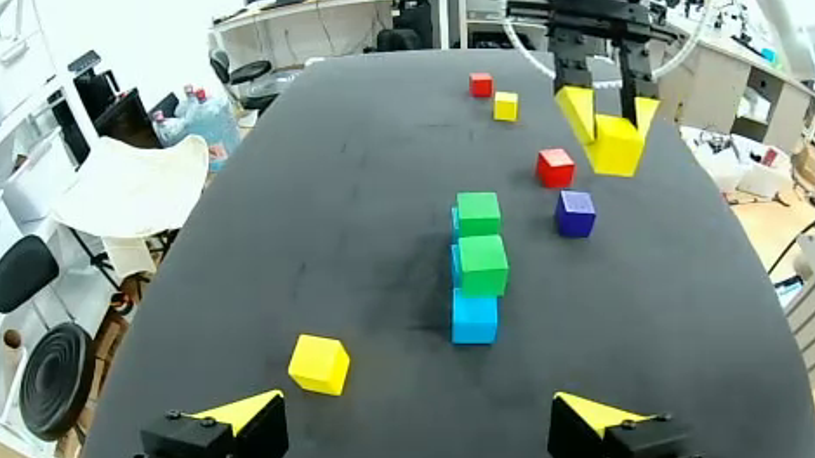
> Is the blue cube seen at (475, 313) too wide to fit in a gripper that opens to 2 centimeters? (yes/no)
yes
> Is the yellow cube seen at (320, 359) a place that the red cube seen at (556, 165) reaches by moving closer to the camera or farther from the camera?
closer
> On the screen, to get to the green cube seen at (482, 255), which vertical direction does the red cube seen at (556, 165) need to take?
down
> Left or right: which way does the yellow cube seen at (320, 359) travel to reach the purple cube seen at (576, 214) in this shot?
right
> Given the location of the yellow cube seen at (320, 359), what camera-frame translation (left/right, up/down, forward/back) would bring the green cube seen at (482, 255) to it? Answer in cm.
10.7 centimeters to the left, 6.9 centimeters down and 0.9 centimeters back
